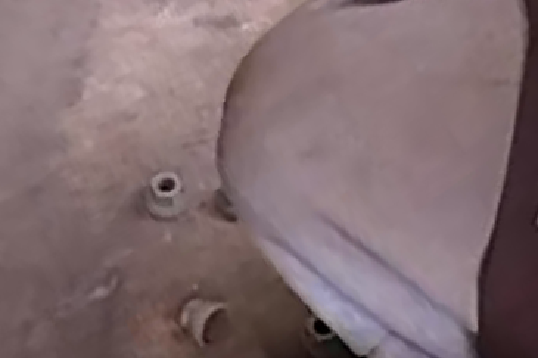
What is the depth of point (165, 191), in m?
0.778
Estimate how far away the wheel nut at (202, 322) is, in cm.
72.1
